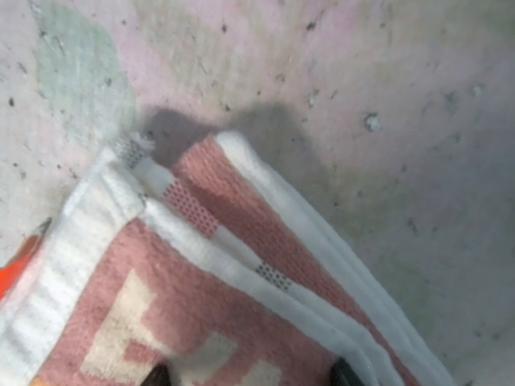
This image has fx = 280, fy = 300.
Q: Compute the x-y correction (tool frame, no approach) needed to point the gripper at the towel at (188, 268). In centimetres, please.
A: 1.5 cm to the left, 4.0 cm up
